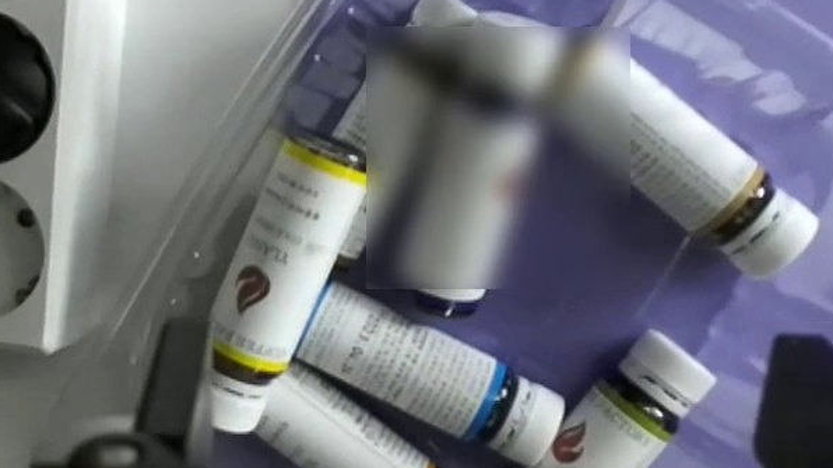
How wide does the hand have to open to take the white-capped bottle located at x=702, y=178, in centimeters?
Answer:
approx. 2.4 cm
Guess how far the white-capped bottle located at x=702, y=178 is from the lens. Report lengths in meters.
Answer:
approx. 0.258 m
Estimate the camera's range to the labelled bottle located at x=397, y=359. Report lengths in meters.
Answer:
approx. 0.276 m
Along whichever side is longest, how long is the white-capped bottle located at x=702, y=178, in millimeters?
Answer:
approx. 76 mm
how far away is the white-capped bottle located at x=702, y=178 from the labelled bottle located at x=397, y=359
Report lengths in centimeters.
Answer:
approx. 9.1 cm
